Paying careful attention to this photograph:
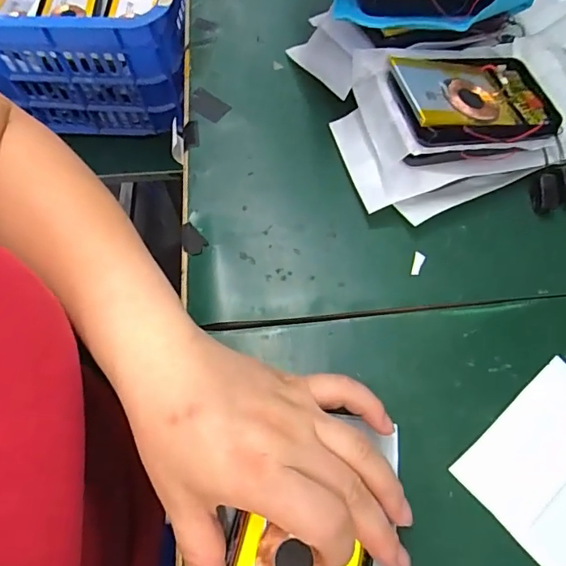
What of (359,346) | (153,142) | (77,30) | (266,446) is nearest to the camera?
(266,446)

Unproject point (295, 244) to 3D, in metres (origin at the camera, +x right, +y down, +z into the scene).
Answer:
(0.009, -0.026, 0.334)

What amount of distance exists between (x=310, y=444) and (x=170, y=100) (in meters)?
0.51

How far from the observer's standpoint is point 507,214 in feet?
1.10

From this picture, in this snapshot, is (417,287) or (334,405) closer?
(334,405)

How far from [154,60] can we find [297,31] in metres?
0.22

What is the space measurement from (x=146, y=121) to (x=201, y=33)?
236mm

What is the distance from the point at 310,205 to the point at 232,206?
5.7 centimetres

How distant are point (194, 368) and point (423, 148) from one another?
0.20m

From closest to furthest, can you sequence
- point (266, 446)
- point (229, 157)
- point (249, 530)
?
point (266, 446), point (249, 530), point (229, 157)

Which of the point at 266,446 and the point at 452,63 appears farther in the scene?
the point at 452,63

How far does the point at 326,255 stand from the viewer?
12.93 inches

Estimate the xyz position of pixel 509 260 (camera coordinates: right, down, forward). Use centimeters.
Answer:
(15.2, -1.5, 32.0)

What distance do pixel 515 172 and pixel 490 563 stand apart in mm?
250

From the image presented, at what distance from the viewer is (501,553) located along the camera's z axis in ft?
0.81

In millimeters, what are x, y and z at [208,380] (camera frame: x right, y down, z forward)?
(-37, 49, 240)

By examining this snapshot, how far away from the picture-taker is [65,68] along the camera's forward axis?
22.67 inches

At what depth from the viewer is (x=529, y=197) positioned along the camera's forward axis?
0.34 meters

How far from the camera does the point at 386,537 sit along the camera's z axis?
0.23m

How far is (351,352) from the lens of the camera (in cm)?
29.8

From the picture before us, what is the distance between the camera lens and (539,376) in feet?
0.94

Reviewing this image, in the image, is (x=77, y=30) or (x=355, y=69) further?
(x=77, y=30)

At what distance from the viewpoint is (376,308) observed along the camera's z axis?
311mm
